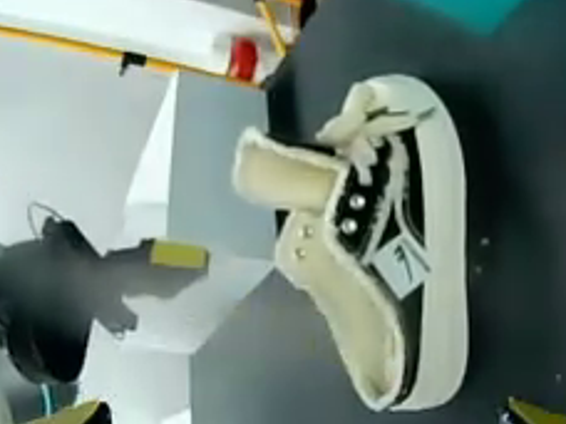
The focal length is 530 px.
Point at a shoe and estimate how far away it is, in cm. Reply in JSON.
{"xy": [368, 261], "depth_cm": 33.2}
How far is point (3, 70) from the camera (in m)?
1.806
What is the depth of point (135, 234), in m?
0.966
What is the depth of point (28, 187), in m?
1.708
